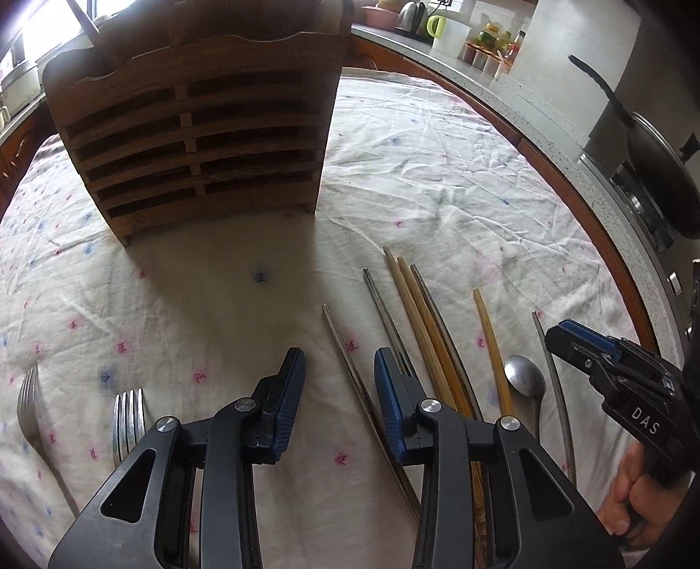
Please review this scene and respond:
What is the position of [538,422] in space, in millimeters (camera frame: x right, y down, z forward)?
(134, 89, 124)

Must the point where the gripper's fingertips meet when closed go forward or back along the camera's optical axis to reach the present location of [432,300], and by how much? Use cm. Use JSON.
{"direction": "forward", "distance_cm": 2.8}

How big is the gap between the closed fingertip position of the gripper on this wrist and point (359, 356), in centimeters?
1.2

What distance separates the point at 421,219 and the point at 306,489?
0.620ft

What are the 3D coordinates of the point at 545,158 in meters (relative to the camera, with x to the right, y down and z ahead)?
(0.354, -0.219, 0.315)

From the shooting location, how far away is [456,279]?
170mm

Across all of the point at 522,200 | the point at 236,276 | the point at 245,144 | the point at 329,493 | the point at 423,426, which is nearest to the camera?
the point at 423,426

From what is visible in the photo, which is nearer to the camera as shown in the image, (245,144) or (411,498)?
(411,498)

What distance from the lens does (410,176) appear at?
22.2 centimetres

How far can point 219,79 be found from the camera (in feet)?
0.277

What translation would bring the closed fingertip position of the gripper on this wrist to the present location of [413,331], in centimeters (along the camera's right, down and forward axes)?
(4.4, -1.0, 1.6)

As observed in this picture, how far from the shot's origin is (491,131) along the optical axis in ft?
1.113

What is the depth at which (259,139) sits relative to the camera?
122 mm

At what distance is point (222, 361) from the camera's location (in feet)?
0.398

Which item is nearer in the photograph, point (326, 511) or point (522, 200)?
point (326, 511)

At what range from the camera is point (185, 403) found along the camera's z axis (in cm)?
10.7

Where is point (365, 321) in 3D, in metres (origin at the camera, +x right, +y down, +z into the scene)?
(0.016, 0.018, 0.145)

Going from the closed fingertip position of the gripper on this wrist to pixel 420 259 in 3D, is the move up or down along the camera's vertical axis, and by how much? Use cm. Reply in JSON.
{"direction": "up", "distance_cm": 5.3}

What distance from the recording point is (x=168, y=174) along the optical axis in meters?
0.119

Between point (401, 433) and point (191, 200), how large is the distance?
158 millimetres

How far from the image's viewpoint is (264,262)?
6.02 inches

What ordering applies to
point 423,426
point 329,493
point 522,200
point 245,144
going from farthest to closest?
point 522,200 → point 245,144 → point 329,493 → point 423,426

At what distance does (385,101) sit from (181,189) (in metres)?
0.324

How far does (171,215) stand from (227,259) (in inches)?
1.92

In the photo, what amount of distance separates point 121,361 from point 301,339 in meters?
0.103

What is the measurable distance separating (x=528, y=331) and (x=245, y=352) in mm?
188

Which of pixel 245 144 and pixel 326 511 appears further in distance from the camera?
pixel 245 144
